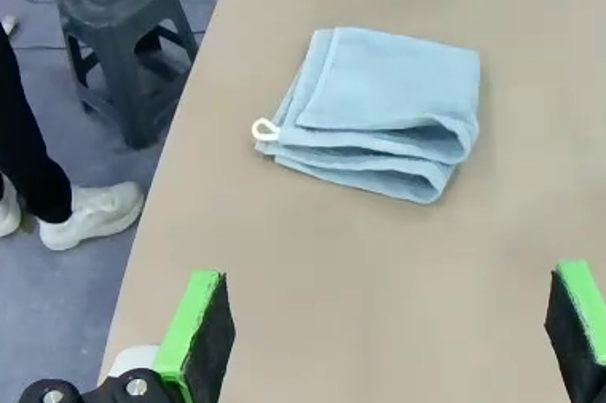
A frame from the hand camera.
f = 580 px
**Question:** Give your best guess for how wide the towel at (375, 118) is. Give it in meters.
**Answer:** roughly 0.190 meters

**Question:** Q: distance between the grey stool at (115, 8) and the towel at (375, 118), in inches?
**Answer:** roughly 40.7 inches

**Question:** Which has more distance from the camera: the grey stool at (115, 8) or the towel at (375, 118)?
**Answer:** the grey stool

